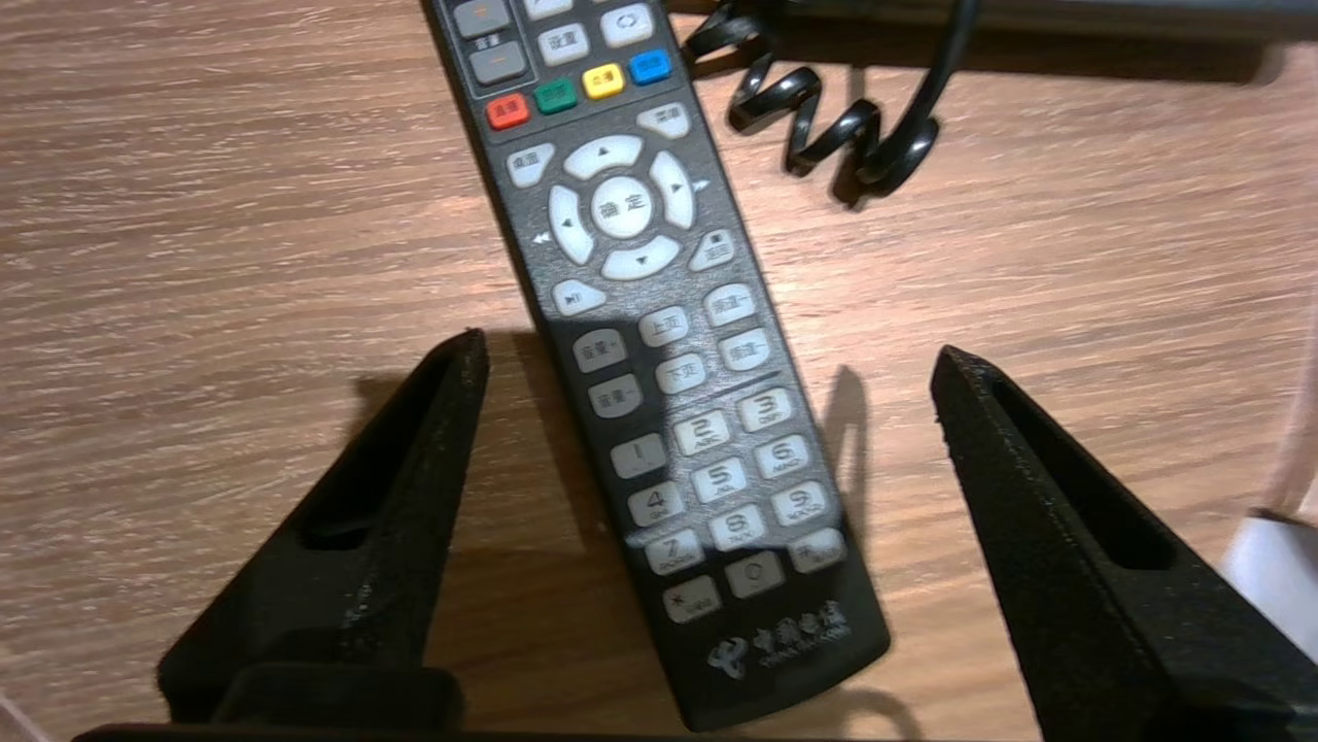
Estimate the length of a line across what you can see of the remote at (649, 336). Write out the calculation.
Actual size: about 5.0 cm
Opposite edges: (557, 371), (768, 293)
Apparent size = sqrt((768 - 557)^2 + (371 - 293)^2) = 225 px
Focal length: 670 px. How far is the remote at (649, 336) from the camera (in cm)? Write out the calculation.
Depth = focal length * actual size / apparent size = 670 * 5.0 / 225 = 14.9 cm
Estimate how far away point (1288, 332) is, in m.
0.184
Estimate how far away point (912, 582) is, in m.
0.170
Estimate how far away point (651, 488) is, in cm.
14.6
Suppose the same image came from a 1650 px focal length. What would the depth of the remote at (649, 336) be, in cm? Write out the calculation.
Depth = focal length * actual size / apparent size = 1650 * 5.0 / 225 = 36.7 cm
